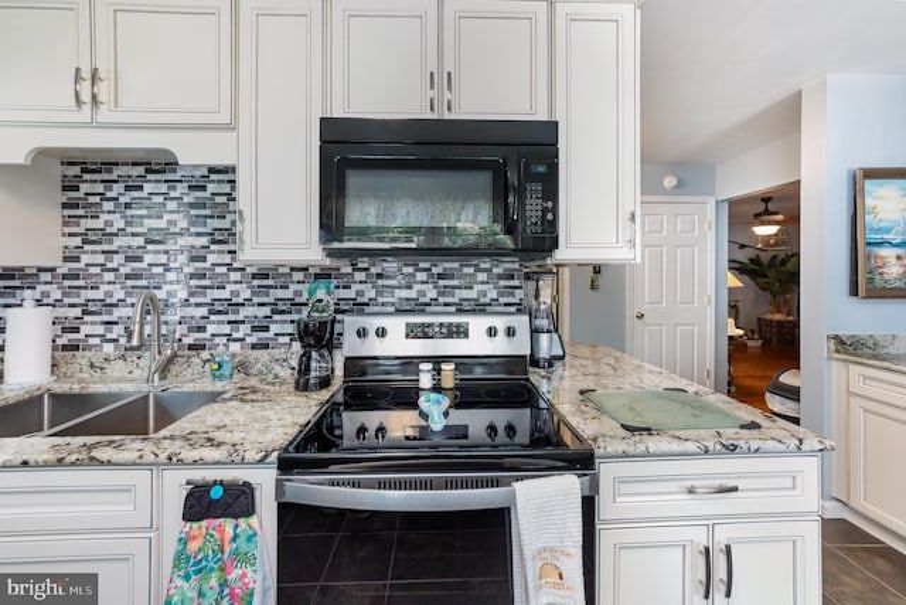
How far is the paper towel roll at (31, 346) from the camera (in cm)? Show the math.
Edges: (29, 306), (27, 385)
True size ≈ 27.1 cm
Size in the image = √((29 − 27)² + (385 − 306)²) = 79 px
Focal length ≈ 440 px
Distance = focal length × true size / size in the image = 440 × 27.1 / 79 = 150.9 cm
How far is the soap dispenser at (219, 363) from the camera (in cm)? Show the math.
Edges: (221, 345), (221, 381)
True size ≈ 13.4 cm
Size in the image = 381 − 345 = 36 px
Distance = focal length × true size / size in the image = 440 × 13.4 / 36 = 163.8 cm
